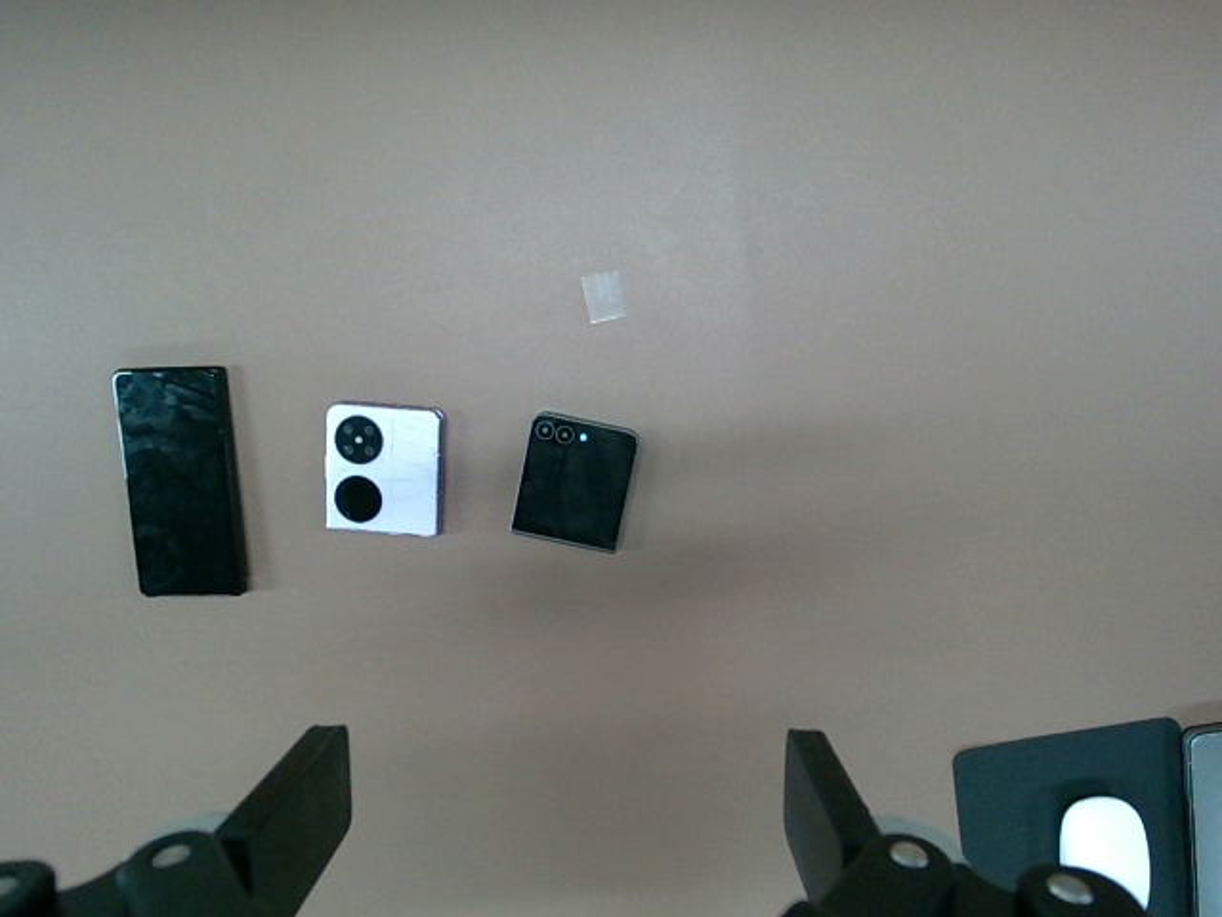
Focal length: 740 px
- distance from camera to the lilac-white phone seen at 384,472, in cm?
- Approximately 48.6 cm
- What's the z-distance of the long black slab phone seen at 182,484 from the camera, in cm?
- Approximately 49.5 cm
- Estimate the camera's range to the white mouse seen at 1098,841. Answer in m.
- Approximately 0.529 m
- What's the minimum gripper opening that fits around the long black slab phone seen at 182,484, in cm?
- Approximately 7.4 cm
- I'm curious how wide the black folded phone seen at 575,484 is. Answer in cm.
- Approximately 7.1 cm
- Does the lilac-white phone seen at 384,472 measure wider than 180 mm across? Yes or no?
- No
